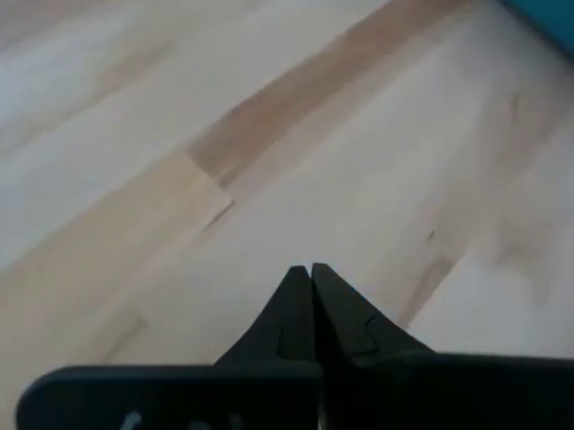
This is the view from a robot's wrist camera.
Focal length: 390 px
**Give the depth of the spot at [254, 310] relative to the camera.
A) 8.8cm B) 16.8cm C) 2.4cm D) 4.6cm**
B

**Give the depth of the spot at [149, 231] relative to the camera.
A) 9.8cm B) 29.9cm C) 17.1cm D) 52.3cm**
C

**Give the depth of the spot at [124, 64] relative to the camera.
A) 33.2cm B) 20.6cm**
B

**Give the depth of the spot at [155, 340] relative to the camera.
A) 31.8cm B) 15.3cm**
B

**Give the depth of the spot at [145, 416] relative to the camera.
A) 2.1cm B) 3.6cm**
B

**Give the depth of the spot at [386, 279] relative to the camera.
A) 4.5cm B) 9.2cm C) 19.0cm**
C

